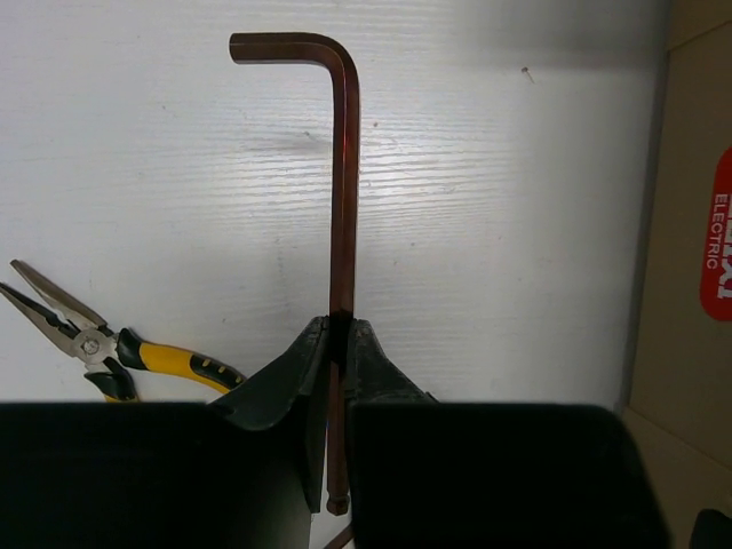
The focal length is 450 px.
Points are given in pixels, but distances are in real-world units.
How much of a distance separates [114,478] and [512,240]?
252 millimetres

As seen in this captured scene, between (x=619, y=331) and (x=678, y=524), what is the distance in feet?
0.33

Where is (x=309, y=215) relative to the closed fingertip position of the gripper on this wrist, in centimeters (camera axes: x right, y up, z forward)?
(-2.1, 5.2, 9.9)

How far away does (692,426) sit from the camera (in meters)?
0.21

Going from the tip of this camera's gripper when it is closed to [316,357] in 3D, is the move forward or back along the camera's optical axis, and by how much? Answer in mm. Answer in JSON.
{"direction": "back", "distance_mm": 43}

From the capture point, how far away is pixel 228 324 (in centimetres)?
25.2

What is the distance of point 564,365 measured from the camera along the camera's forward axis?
0.880 ft

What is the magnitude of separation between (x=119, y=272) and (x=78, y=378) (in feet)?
0.21

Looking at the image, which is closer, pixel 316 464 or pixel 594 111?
pixel 316 464

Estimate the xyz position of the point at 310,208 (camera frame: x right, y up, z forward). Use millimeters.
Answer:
(-26, 39, 248)

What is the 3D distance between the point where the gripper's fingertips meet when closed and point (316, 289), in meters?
0.11

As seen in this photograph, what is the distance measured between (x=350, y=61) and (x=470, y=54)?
0.464ft

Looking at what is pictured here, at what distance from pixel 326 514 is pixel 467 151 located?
229 millimetres

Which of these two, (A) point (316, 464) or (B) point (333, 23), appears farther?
(B) point (333, 23)

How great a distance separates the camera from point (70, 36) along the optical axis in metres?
0.23

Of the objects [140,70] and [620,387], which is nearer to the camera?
[140,70]

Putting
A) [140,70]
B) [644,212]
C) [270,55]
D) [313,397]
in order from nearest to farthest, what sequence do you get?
[313,397]
[270,55]
[140,70]
[644,212]

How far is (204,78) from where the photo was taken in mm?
235

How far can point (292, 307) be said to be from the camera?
253mm

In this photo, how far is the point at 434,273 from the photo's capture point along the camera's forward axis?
25.6 centimetres

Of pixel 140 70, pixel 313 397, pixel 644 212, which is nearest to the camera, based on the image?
pixel 313 397

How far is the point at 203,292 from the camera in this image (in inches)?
9.81

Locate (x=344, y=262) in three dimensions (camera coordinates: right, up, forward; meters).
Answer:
(-0.004, 0.005, 0.143)

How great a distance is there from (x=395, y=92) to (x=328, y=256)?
0.10 m

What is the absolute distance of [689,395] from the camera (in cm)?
21.5

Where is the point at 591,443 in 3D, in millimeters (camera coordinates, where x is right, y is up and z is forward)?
(17, -12, 32)

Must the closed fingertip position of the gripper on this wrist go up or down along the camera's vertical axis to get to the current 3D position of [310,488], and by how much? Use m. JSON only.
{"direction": "down", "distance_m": 0.024}
